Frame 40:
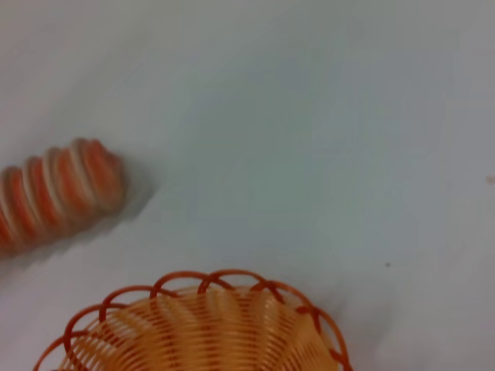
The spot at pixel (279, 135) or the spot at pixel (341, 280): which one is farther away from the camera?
the spot at pixel (279, 135)
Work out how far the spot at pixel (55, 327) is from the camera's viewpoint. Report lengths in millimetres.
308 mm
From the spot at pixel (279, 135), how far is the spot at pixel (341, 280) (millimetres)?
111 mm
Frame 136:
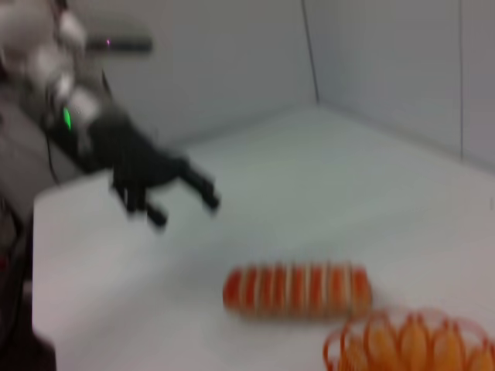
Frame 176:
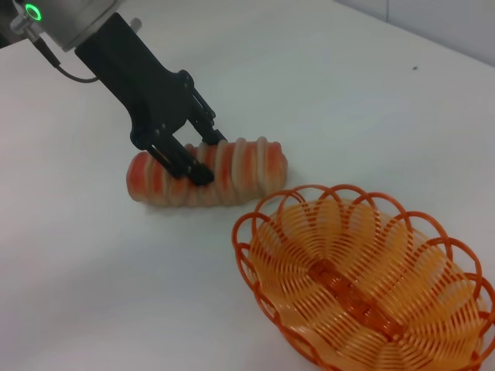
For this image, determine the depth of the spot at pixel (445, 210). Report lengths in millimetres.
365 mm
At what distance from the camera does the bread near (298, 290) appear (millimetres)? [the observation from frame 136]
430 mm
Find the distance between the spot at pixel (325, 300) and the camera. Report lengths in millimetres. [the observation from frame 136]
422 mm
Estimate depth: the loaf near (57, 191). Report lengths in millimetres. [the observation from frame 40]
307 mm
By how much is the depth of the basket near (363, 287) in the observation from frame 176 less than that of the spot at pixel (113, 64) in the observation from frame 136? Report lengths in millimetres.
526 mm
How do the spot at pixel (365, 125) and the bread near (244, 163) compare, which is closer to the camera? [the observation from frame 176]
the bread near (244, 163)
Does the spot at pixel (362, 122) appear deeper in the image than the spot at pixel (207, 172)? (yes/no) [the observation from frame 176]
yes
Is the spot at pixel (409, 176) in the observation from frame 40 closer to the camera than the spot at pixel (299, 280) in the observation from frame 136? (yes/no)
yes
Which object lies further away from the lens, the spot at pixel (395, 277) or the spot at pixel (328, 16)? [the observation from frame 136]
the spot at pixel (328, 16)
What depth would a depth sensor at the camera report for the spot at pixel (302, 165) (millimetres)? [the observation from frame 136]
726 mm
